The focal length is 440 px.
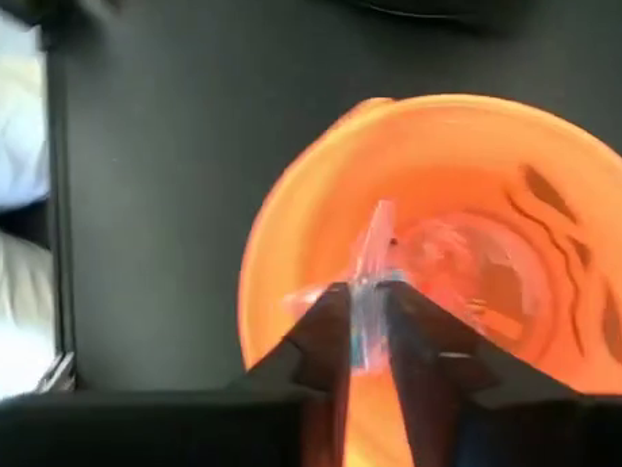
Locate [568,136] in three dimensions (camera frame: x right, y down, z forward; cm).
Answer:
(8.1, -3.1, 13.5)

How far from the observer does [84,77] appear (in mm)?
379

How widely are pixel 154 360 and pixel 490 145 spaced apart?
0.269 m

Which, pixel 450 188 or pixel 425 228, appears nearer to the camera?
pixel 450 188

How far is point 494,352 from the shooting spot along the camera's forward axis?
0.223 ft

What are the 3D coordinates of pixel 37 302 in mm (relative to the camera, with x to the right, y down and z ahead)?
(-383, 96, 625)

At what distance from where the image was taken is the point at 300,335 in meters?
0.076

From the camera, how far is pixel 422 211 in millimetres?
242

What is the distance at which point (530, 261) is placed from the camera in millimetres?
230

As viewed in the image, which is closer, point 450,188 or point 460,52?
point 450,188

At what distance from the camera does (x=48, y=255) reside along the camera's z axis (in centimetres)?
71.0

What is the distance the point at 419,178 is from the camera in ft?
0.670

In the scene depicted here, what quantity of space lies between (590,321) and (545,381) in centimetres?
14.8

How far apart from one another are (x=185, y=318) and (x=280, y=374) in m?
0.269

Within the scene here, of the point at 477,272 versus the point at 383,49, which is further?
the point at 383,49

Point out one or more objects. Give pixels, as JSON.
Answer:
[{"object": "clear-wrapped candy", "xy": [376, 260]}]

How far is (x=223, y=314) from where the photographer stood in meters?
0.304
